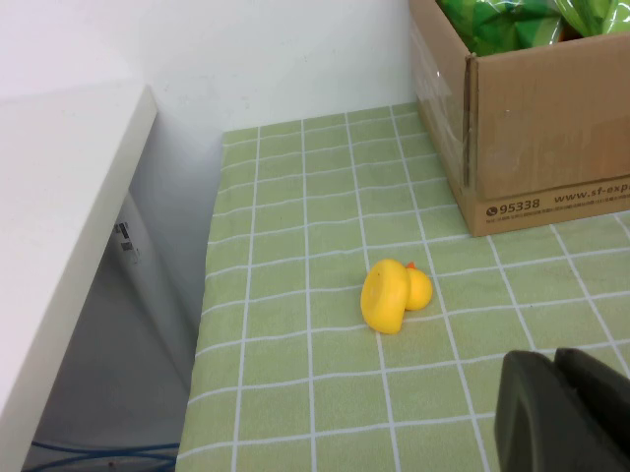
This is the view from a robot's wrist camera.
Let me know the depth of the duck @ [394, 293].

15.7 in.

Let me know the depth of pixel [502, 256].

17.5 in.

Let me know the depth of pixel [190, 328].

28.7 in.

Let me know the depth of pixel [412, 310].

16.4 in.

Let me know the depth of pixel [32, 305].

15.8 in.

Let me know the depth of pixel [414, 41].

22.0 in.

